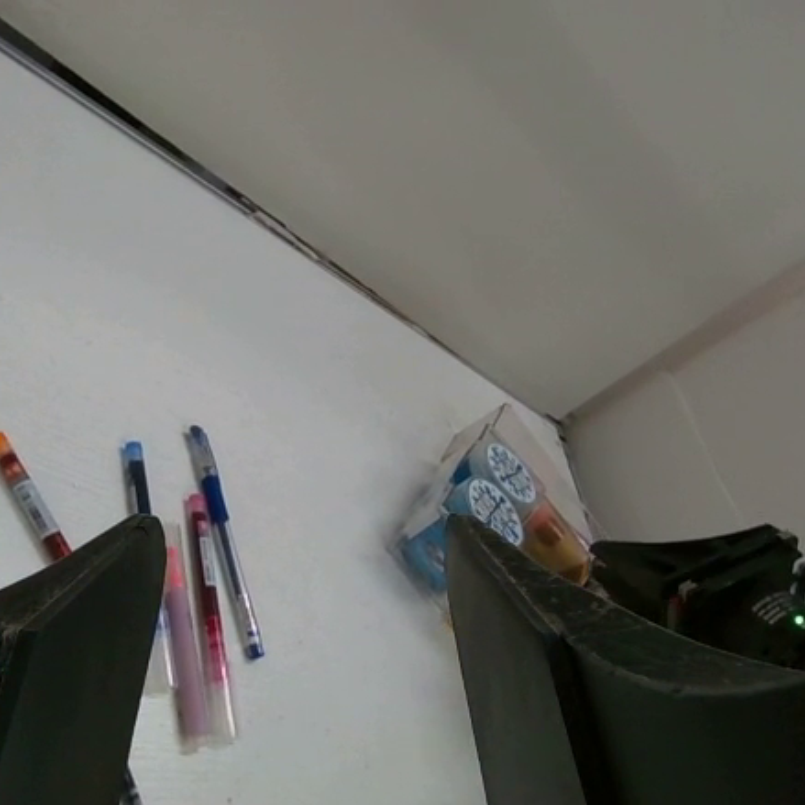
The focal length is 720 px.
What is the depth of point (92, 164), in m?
0.527
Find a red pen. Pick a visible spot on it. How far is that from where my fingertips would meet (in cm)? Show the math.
Where the fingertips would meet: pixel (301, 528), depth ≈ 14.9 cm
Red pen: pixel (217, 670), depth ≈ 37.8 cm
Forward = object depth - fingertip depth = 37.8 - 14.9 = 22.9 cm
Right of the fingertips ≈ -5.3 cm
Down from the fingertips ≈ 10.0 cm
Total distance = √(forward² + right² + down²) = √(22.9² + (-5.3)² + 10.0²) = 25.5 cm
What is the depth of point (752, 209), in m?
0.763
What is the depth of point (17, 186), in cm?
45.7
